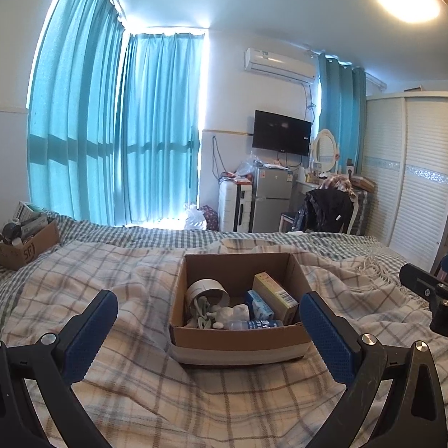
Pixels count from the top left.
<question>Which is further off, the open cardboard box or the yellow carton?</question>
<answer>The yellow carton.</answer>
<question>How wide is the yellow carton, so I know how far to open the claw? A rough figure will do. Write numbers in words.</question>
<answer>Forty millimetres.</answer>
<question>How far does the camera sit from the tape roll? A rough figure will do. Write numbers in words.</question>
<answer>Three hundred seventy-two millimetres.</answer>
<question>I want to know how far the blue-white pack is from the camera. A rough figure will do. Write numbers in words.</question>
<answer>Three hundred sixty-seven millimetres.</answer>
